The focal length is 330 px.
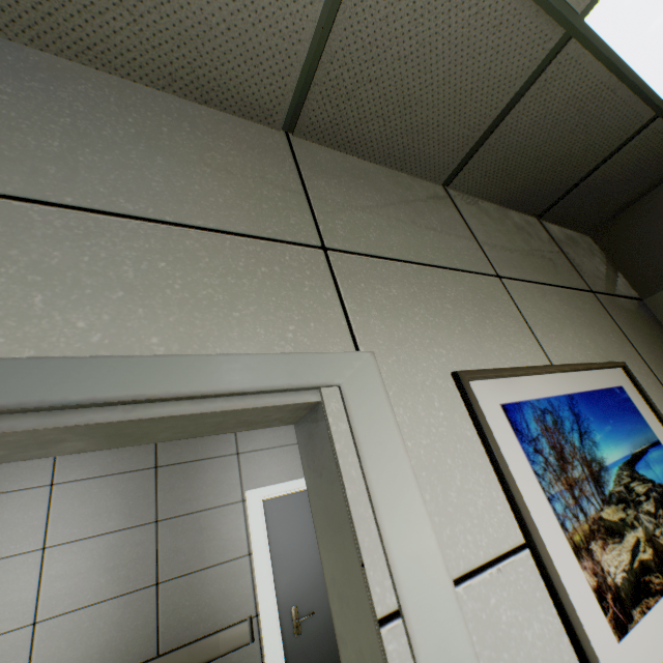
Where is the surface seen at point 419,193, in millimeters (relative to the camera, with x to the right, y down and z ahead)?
(467, -738, 1770)

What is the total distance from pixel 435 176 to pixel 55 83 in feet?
5.54

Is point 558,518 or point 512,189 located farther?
point 512,189

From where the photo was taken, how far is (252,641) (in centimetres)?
293

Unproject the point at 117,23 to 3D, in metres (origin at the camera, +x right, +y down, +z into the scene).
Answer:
(-0.67, -0.97, 1.04)

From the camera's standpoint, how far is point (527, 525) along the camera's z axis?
35.1 inches

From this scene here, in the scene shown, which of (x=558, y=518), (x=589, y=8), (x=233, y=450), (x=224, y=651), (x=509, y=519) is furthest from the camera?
(x=233, y=450)

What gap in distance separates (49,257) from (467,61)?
1.68 meters

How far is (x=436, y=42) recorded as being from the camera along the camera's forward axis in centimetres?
131

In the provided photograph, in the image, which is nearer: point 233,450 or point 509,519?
point 509,519

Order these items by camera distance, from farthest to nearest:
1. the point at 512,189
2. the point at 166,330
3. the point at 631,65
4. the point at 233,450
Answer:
the point at 233,450 → the point at 512,189 → the point at 631,65 → the point at 166,330

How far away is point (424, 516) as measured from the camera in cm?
79

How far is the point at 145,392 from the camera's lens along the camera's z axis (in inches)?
26.0

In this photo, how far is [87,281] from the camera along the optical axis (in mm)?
736

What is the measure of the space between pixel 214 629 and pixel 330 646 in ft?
3.73

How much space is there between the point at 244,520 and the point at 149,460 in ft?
3.76

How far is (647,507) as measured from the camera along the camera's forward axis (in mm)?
1201

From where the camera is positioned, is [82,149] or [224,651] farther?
[224,651]

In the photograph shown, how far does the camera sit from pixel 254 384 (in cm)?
77

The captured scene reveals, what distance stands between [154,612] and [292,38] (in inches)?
158

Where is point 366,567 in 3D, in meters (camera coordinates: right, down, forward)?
(0.07, 0.49, 0.68)

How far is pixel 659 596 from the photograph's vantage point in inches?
39.2

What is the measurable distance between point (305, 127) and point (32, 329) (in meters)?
1.31
